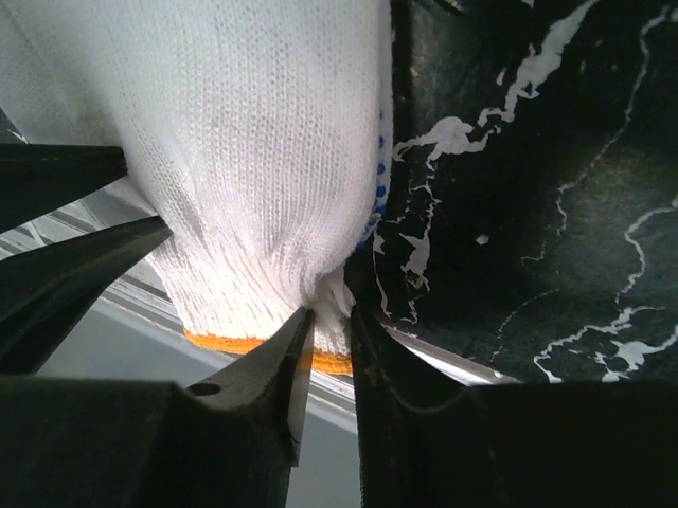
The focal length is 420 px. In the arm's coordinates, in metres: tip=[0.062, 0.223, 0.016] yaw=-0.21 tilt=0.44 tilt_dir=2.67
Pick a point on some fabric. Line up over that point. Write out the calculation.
Fabric: at (246, 108)
Spot straight below the gripper: (332, 313)
Error right in the image ≈ -0.017 m
Error up in the image ≈ 0.077 m
Image right, in the arm's axes = (cos(yaw), sin(yaw)) = (cos(-0.21), sin(-0.21)) = (0.978, -0.208)
Image up, in the arm's axes = (-sin(yaw), cos(yaw)) = (0.208, 0.978)
Move = error right * image right + error up * image up = -0.017 * (0.978, -0.208) + 0.077 * (0.208, 0.978) = (-0.001, 0.079) m
Target = tip + move = (0.062, 0.223) + (-0.001, 0.079) = (0.061, 0.302) m
Length of the move = sqrt((-0.001)^2 + 0.079^2) = 0.079 m
Lined up to begin with (within 0.02 m)? 0.079 >= 0.02, so no
